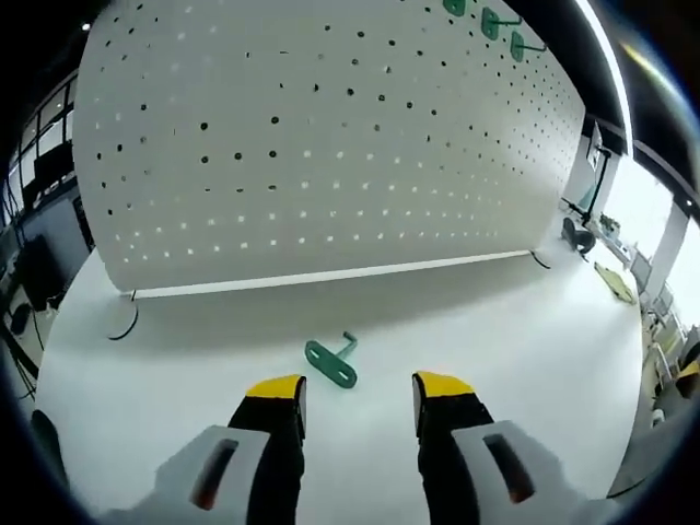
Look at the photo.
1. Looking at this photo, would you say the white table at (513, 328) is nearer to the camera than the green hook assembly at (331, 362)? Answer yes or no.
No.
2. How far does the camera sit from the white perforated mounting plate at (328, 131)? I need it in m. A rough figure will do.
Approximately 0.15 meters.
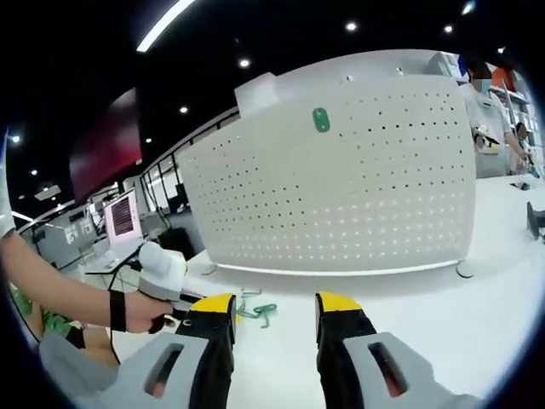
3. Looking at this photo, would you say the green hook plate at (319, 118) is nearer to the camera than the surface at (304, 279)? Answer yes or no.
Yes.
4. How far does the camera sit from the loose hooks at (255, 310)? I need it in m. A rough figure will do.
Approximately 0.30 meters.
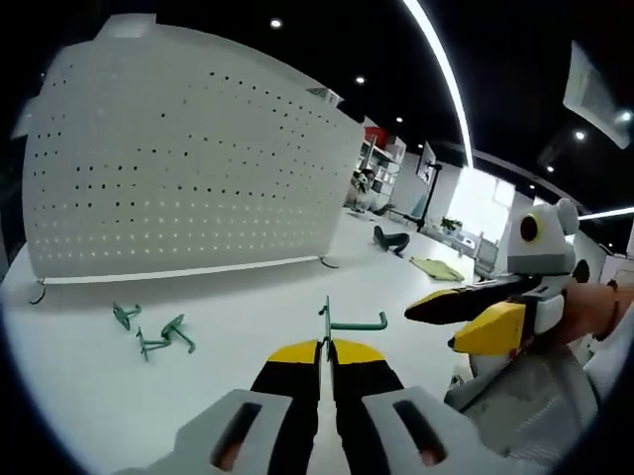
5. Looking at this photo, would you say the green cloth at (436, 267) is nearer to the camera than the table at (248, 297)? Answer yes or no.
No.
6. How far does the camera sit from the surface at (268, 325)? I need it in m. A rough figure will do.
Approximately 0.28 meters.
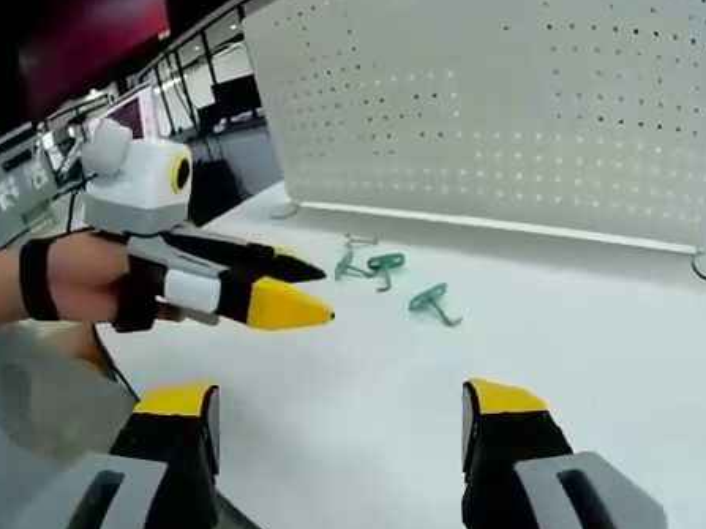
7. Looking at this photo, would you say the surface at (226, 16) is nearer to the camera than the surface at (454, 24)? Answer yes or no.
No.
8. How far does the camera sit from the surface at (158, 79)? I need it in m. A rough figure will do.
Approximately 4.58 meters.
